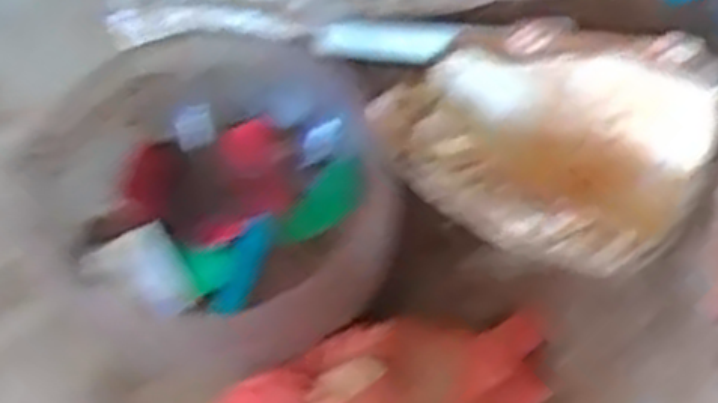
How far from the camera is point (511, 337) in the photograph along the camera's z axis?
0.786 meters

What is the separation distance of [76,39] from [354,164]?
28.6 cm

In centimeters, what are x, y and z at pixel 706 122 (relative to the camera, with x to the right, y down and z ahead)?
(24.6, -5.6, 83.8)

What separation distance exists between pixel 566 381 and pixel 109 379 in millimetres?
319

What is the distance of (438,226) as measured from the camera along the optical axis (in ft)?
2.767

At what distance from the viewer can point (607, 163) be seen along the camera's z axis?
2.913 feet

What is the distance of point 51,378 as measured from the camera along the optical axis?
83.6 cm

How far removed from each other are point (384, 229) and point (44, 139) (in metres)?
0.259

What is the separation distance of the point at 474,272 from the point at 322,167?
5.62 inches

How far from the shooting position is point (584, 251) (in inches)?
30.24

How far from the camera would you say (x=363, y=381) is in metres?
0.689

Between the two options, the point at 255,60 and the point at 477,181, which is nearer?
the point at 477,181

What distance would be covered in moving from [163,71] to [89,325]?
0.193m

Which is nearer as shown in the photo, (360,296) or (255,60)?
(360,296)

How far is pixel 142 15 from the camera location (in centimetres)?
101.2

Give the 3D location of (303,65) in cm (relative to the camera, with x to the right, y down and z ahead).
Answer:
(-4.4, -10.8, 93.7)

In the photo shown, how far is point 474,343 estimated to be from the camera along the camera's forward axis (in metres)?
0.746

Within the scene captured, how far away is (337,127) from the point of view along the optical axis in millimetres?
896

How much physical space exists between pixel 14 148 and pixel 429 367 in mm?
415

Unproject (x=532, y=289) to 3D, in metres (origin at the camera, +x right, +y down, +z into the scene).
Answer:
(0.124, 0.063, 0.848)
